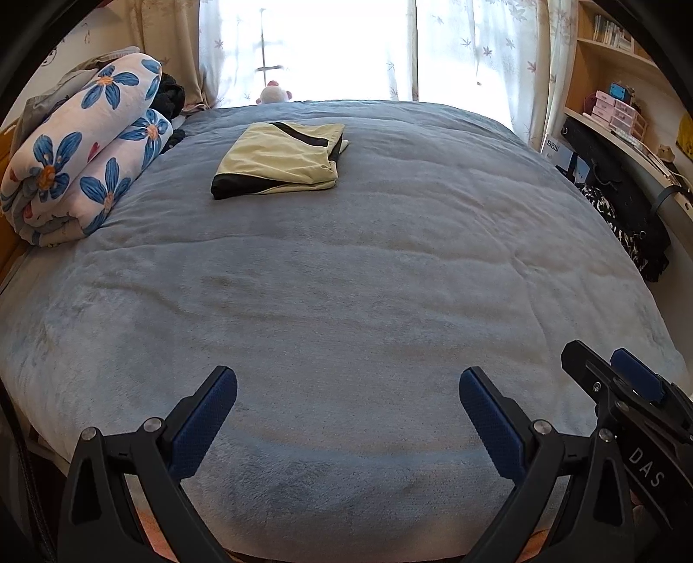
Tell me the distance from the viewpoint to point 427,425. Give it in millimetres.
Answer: Its depth is about 228 mm.
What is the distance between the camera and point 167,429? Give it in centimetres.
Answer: That's 6.4 cm.
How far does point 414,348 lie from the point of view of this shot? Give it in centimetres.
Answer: 28.6 cm from the camera.
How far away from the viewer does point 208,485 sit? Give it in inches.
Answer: Its depth is about 6.8 in.
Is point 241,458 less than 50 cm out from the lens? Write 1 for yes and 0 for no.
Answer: 1
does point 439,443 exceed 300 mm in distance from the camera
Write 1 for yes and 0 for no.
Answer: 0
